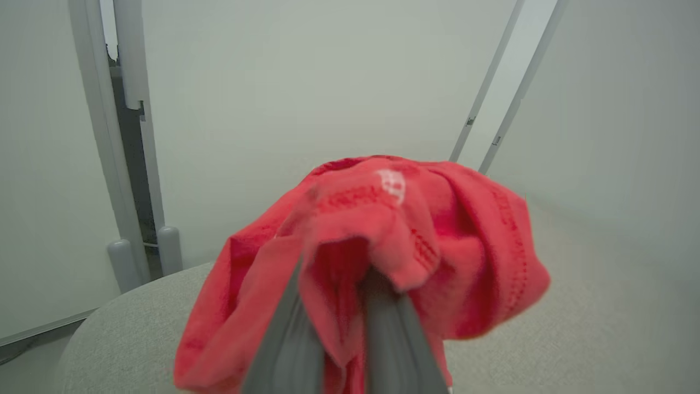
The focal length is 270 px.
### Say the depth of the seat @ column 601, row 328. Reply in plain English.
36.7 centimeters, roughly.

### Would the spot at column 626, row 264 be more than 26 centimeters from the camera in this shot? Reply YES or NO.
YES

### Could you tell me how far apart the seat @ column 601, row 328 and the spot at column 449, row 114 really are? Reply in plain English.
The distance is about 72.5 centimeters.

